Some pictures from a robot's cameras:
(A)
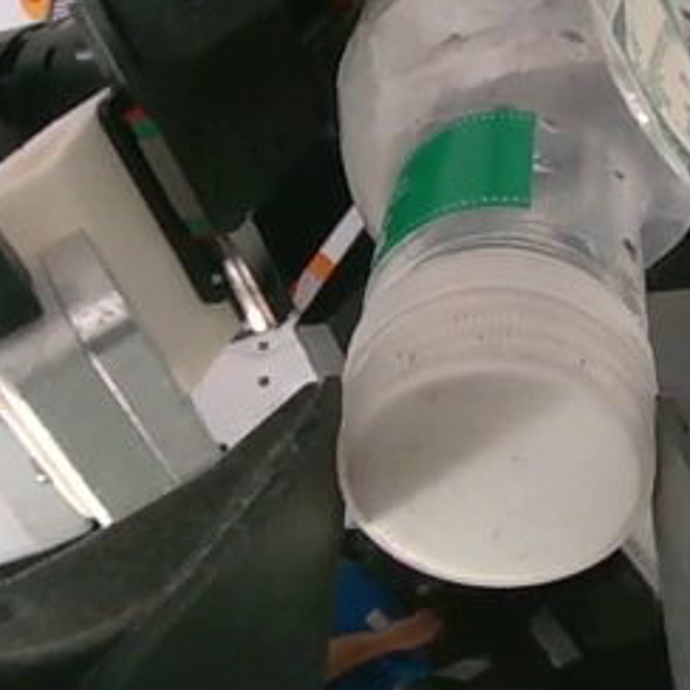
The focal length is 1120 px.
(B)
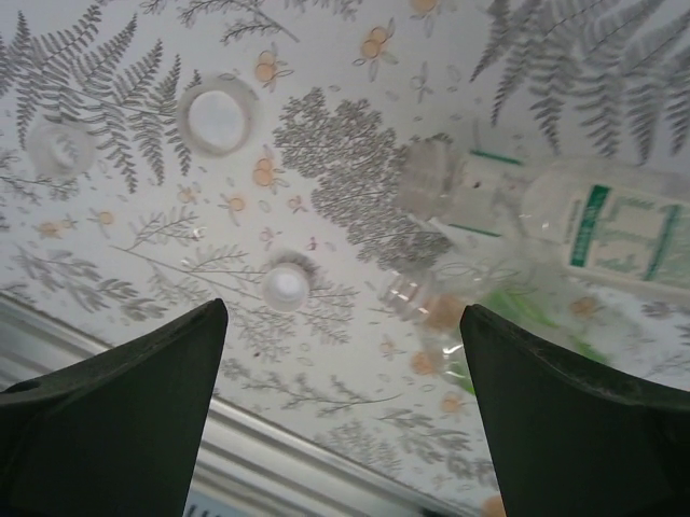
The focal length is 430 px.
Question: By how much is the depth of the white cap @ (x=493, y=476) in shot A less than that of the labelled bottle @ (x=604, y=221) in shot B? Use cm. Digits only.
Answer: 6.5

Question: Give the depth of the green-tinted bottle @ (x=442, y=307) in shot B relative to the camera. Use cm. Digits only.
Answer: 27.7

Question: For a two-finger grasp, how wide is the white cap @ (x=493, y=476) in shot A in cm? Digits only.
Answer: 3.6

